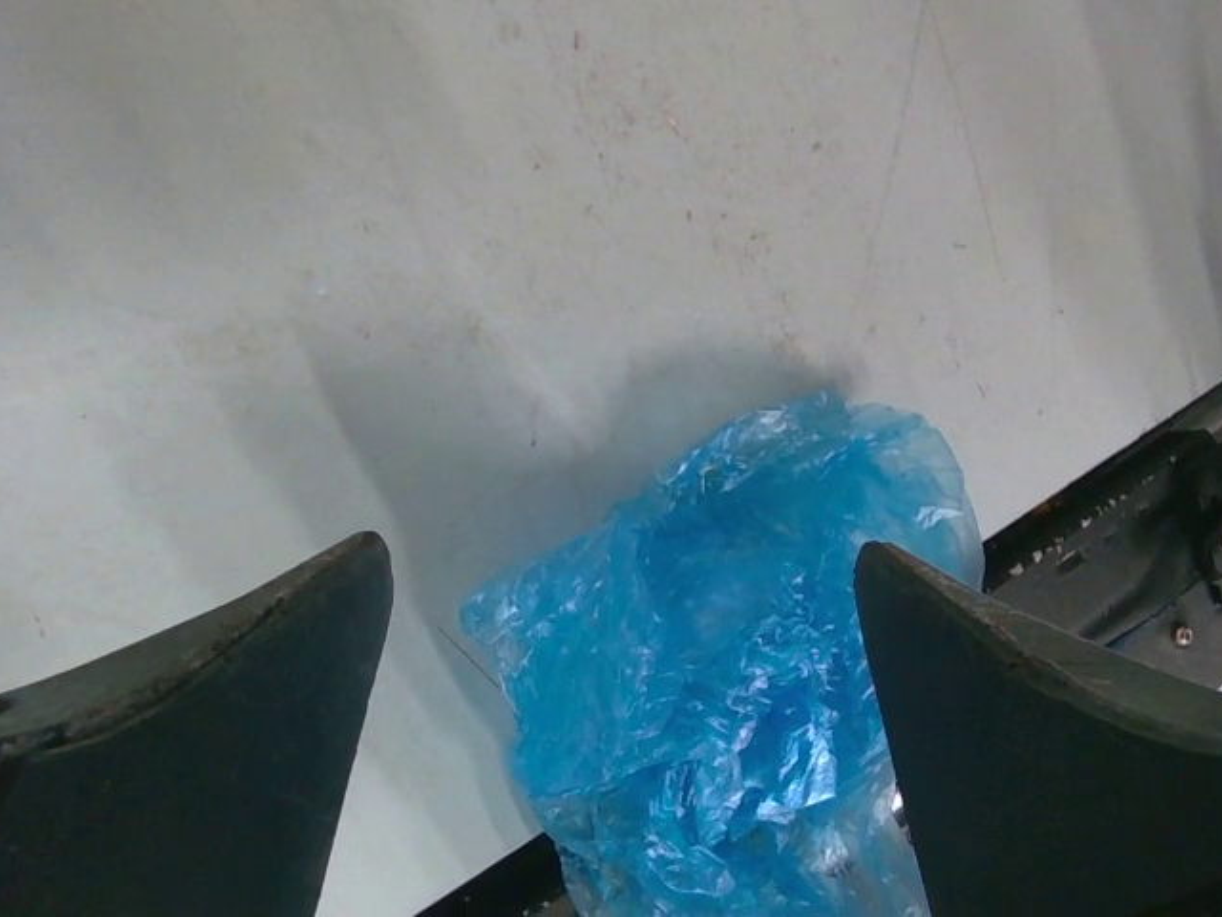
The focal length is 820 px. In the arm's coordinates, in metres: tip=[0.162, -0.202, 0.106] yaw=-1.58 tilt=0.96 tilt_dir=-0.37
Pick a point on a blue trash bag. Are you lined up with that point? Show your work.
Blue trash bag: at (669, 639)
Where the gripper would land if lowered straight down: (468, 521)
Error right in the picture ~ 0.043 m
Error up in the picture ~ -0.031 m
Picture right, in the arm's axes = (cos(yaw), sin(yaw)) = (cos(-1.58), sin(-1.58)) = (-0.009, -1.000)
Picture up, in the arm's axes = (-sin(yaw), cos(yaw)) = (1.000, -0.009)
Move = error right * picture right + error up * picture up = 0.043 * (-0.009, -1.000) + (-0.031) * (1.000, -0.009) = (-0.031, -0.043) m
Goal = tip + move = (0.162, -0.202) + (-0.031, -0.043) = (0.131, -0.245) m
Distance to move = sqrt((-0.031)**2 + (-0.043)**2) = 0.053 m
Lined up (within 0.02 m)? 0.053 >= 0.02, so no
